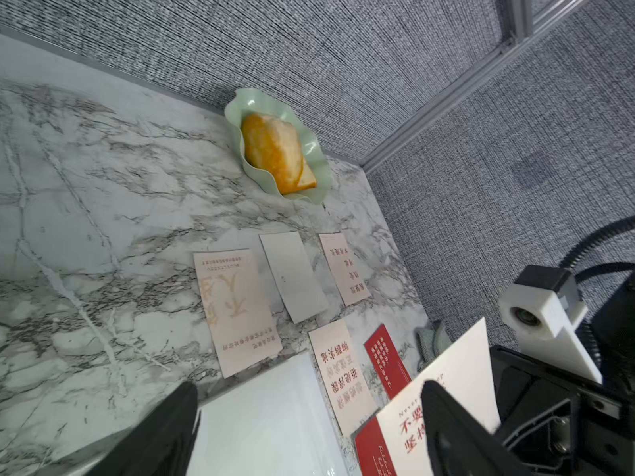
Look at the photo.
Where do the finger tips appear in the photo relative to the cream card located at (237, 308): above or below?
below
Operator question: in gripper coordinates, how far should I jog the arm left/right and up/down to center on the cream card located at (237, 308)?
8.7 cm left, 13.8 cm down
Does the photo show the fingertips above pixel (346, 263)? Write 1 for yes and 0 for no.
0
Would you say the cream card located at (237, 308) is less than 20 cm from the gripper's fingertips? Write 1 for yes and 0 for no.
0
